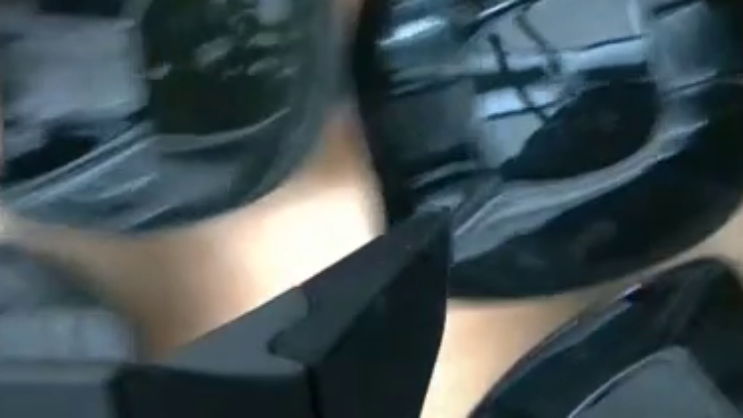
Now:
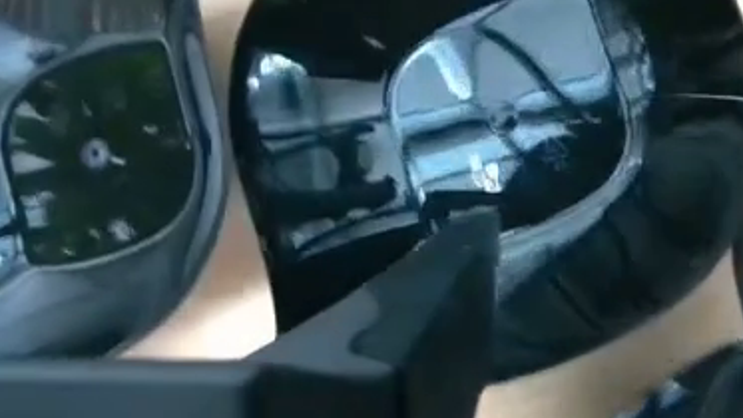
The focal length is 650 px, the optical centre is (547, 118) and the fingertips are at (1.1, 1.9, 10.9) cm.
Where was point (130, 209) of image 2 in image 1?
[236, 101]
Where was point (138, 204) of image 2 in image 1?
[243, 97]
